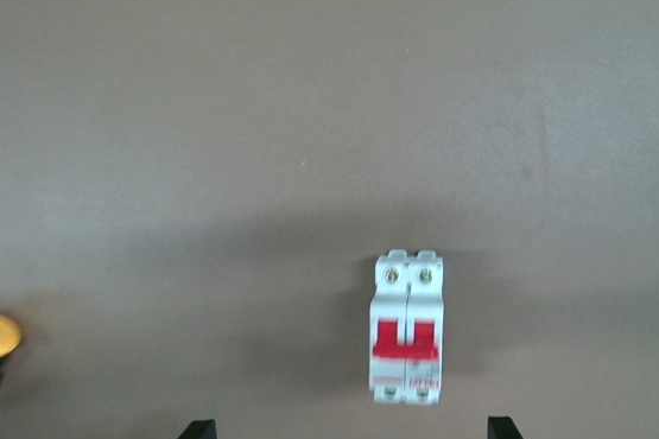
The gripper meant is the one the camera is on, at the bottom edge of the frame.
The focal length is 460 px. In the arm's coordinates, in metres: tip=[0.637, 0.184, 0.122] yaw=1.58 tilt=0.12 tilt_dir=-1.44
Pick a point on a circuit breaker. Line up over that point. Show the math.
Circuit breaker: pixel (407, 342)
Spot straight below the gripper: (374, 363)
Gap right in the image ≈ 0.016 m
Gap up in the image ≈ 0.012 m
Image right, in the arm's axes = (cos(yaw), sin(yaw)) = (cos(1.58), sin(1.58)) = (-0.009, 1.000)
Image up, in the arm's axes = (-sin(yaw), cos(yaw)) = (-1.000, -0.009)
Move = gap right · image right + gap up · image up = 0.016 · (-0.009, 1.000) + 0.012 · (-1.000, -0.009) = (-0.012, 0.016) m
Goal = tip + move = (0.637, 0.184) + (-0.012, 0.016) = (0.625, 0.200) m
Length of the move = √((-0.012)² + 0.016²) = 0.02000 m
Already lined up (within 0.02 m)? 0.02000 ≥ 0.02, so no
